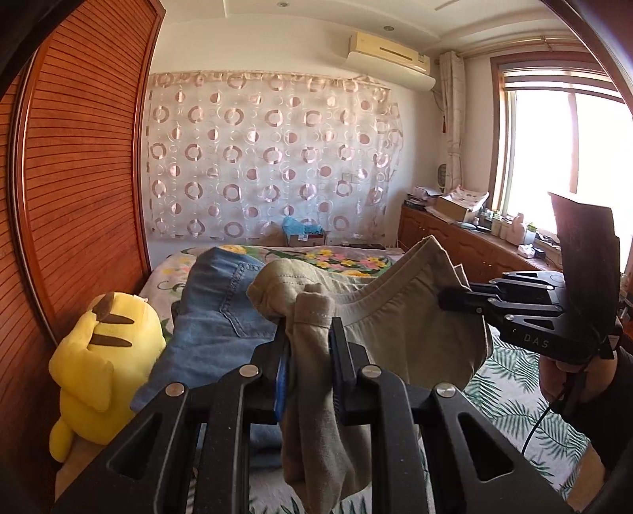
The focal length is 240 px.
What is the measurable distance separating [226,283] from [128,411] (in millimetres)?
298

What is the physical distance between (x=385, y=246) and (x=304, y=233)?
84.1 centimetres

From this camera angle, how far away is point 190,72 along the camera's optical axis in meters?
1.297

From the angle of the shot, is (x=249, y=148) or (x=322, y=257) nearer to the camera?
(x=322, y=257)

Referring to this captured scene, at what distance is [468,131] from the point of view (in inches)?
63.32

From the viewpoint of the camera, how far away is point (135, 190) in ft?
2.735

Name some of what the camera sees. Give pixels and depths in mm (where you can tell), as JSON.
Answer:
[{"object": "low cabinet", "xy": [455, 245], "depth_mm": 1588}, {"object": "yellow plush toy", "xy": [103, 351]}]

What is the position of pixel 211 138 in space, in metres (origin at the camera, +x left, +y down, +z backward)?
(0.764, -0.980, -1.589)

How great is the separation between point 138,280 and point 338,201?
162.7 centimetres

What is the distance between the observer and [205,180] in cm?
170.9

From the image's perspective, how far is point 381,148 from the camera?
1897 millimetres

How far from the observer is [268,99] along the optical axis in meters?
1.563

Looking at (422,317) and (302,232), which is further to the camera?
(302,232)

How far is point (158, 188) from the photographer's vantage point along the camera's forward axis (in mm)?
1623

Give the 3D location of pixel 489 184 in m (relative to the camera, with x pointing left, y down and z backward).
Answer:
(-1.479, -0.679, -1.554)

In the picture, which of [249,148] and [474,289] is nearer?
[474,289]

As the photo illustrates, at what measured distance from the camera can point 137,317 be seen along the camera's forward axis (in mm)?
435

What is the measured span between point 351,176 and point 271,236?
0.846 meters
